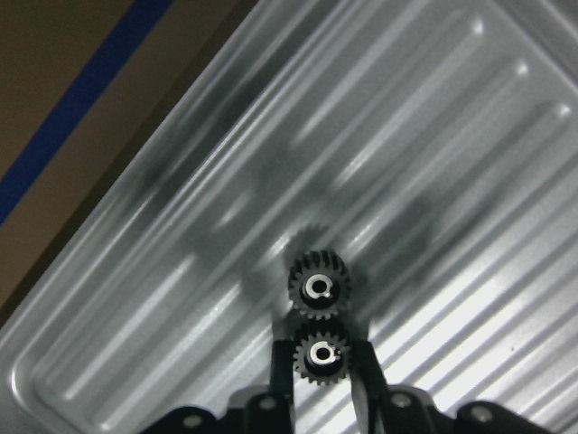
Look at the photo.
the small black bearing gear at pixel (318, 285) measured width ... 2.0 centimeters
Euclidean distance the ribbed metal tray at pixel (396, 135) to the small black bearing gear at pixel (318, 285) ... 5.5 centimeters
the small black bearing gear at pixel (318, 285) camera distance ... 14.0 centimeters
